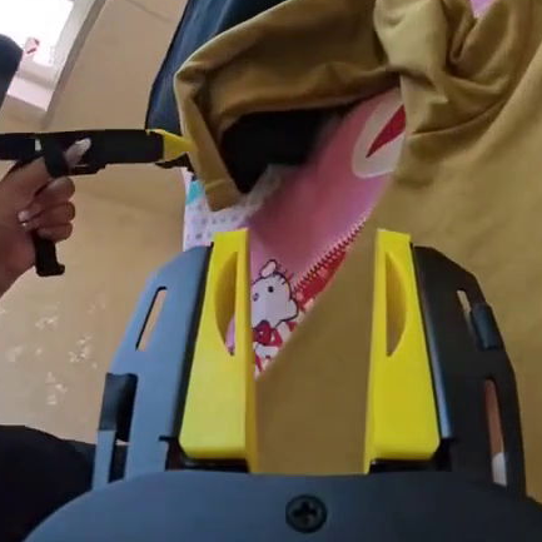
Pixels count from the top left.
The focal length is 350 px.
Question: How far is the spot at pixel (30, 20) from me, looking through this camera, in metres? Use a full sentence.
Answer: The range from the camera to the spot at pixel (30, 20) is 0.815 m.

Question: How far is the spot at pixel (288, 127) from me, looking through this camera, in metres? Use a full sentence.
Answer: The range from the camera to the spot at pixel (288, 127) is 0.309 m.

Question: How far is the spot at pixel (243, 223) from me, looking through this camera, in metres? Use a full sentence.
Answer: The range from the camera to the spot at pixel (243, 223) is 0.363 m.

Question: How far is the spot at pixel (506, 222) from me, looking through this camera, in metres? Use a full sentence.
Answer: The range from the camera to the spot at pixel (506, 222) is 0.164 m.

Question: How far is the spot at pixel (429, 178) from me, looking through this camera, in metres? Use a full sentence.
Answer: The range from the camera to the spot at pixel (429, 178) is 0.208 m.

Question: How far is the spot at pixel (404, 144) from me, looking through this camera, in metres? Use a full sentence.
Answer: The range from the camera to the spot at pixel (404, 144) is 0.216 m.

